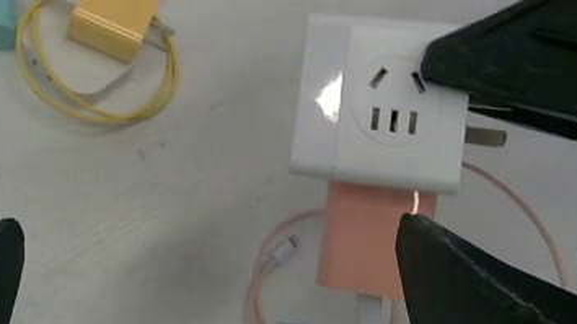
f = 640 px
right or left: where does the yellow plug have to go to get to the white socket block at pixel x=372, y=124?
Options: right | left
right
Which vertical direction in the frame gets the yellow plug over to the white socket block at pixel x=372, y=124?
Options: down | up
down
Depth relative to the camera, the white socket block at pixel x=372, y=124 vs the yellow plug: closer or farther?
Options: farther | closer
closer
